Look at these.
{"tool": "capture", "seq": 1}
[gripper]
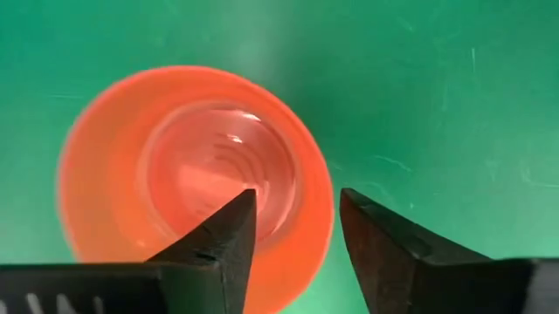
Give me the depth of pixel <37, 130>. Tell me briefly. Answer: Estimated at 6.9 inches.
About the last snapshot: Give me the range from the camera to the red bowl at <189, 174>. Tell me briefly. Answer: Roughly 6.1 inches from the viewpoint.
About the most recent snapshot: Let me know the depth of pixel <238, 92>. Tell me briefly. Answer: The depth is 5.4 inches.
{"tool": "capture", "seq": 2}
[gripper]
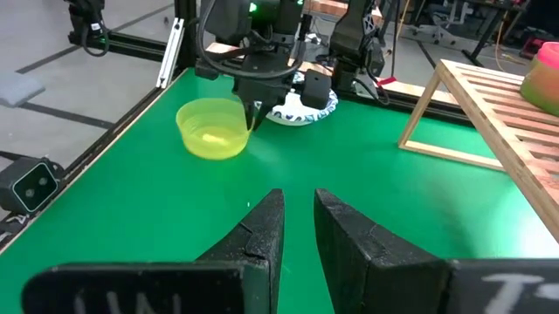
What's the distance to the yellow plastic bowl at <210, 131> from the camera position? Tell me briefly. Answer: That's 19.0 inches.
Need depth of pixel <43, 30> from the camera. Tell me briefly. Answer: 117.1 inches, roughly.
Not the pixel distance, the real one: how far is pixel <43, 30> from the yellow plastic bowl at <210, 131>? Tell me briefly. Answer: Around 145.2 inches, point to point.
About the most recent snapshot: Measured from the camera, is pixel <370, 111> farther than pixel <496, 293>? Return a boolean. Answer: true
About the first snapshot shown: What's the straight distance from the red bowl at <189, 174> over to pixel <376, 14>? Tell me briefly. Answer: It's about 5.1 inches.
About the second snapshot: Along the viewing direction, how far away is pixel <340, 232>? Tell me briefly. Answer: 3.0 inches.
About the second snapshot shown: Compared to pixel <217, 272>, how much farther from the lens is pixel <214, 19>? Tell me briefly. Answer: Looks like 10.2 inches.
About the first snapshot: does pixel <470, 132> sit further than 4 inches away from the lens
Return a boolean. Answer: true
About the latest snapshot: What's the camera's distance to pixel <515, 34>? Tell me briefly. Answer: I'd estimate 162.5 inches.
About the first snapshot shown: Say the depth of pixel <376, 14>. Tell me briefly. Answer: Estimated at 5.7 inches.
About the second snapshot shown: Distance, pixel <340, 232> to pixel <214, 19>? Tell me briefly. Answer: ~11.2 inches
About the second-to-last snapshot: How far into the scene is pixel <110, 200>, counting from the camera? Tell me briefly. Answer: Maybe 5.5 inches.
